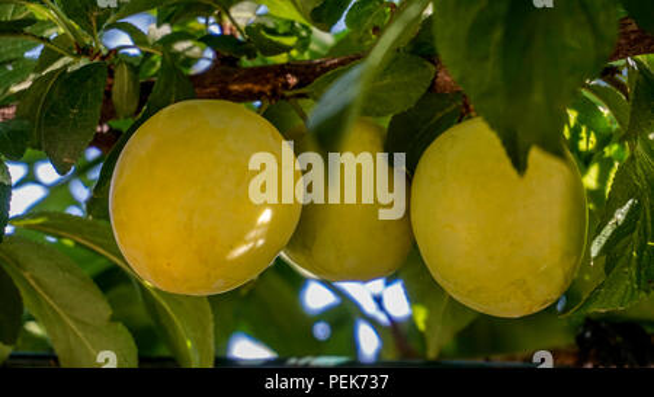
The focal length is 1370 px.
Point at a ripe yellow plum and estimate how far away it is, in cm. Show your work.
Pixel: (497, 221)
Endpoints: (435, 141), (557, 297)
Apparent size = √((557 - 435)² + (297 - 141)²) = 198 px
True size ≈ 4.4 cm
Distance = focal length × true size / apparent size = 1370 × 4.4 / 198 = 30.4 cm
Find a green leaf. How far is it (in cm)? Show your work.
Pixel: (162, 306)
Endpoints: (35, 213), (212, 349)
Apparent size = √((212 - 35)² + (349 - 213)²) = 223 px
True size ≈ 6.3 cm
Distance = focal length × true size / apparent size = 1370 × 6.3 / 223 = 38.7 cm
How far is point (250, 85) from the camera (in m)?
0.354
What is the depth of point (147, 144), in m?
0.309
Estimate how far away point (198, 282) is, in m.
0.310
